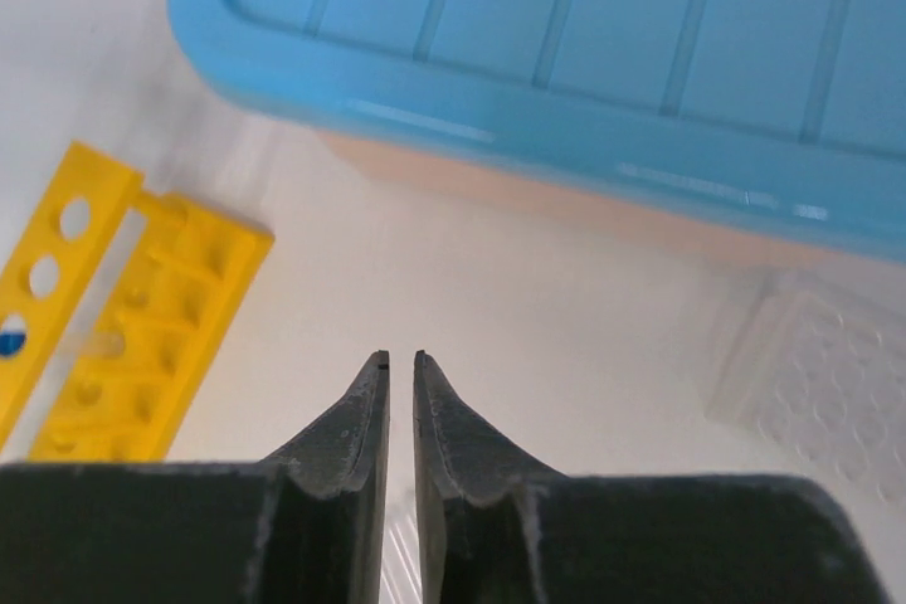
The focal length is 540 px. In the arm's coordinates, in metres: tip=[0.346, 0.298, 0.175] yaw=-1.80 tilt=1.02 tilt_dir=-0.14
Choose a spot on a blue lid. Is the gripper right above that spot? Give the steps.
Blue lid: at (738, 112)
Where the gripper would land: (443, 367)
Gap right in the picture ≈ 0.101 m
Gap up in the picture ≈ 0.077 m
Picture right, in the arm's axes = (cos(yaw), sin(yaw)) = (cos(-1.80), sin(-1.80)) = (-0.227, -0.974)
Picture up, in the arm's axes = (-sin(yaw), cos(yaw)) = (0.974, -0.227)
Move = gap right × picture right + gap up × picture up = 0.101 × (-0.227, -0.974) + 0.077 × (0.974, -0.227) = (0.052, -0.116) m
New position = tip + move = (0.346, 0.298) + (0.052, -0.116) = (0.398, 0.182) m
Length of the move = √(0.052² + (-0.116)²) = 0.127 m
Lined up (within 0.02 m)? 0.127 ≥ 0.02, so no
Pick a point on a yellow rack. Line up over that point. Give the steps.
Yellow rack: at (115, 415)
Where the gripper would land: (443, 367)
Gap right in the picture ≈ -0.195 m
Gap up in the picture ≈ -0.029 m
Picture right, in the arm's axes = (cos(yaw), sin(yaw)) = (cos(-1.80), sin(-1.80)) = (-0.227, -0.974)
Picture up, in the arm's axes = (-sin(yaw), cos(yaw)) = (0.974, -0.227)
Move = gap right × picture right + gap up × picture up = -0.195 × (-0.227, -0.974) + (-0.029) × (0.974, -0.227) = (0.016, 0.197) m
New position = tip + move = (0.346, 0.298) + (0.016, 0.197) = (0.362, 0.495) m
Length of the move = √(0.016² + 0.197²) = 0.198 m
Lined up before moving (within 0.02 m)? 0.198 ≥ 0.02, so no
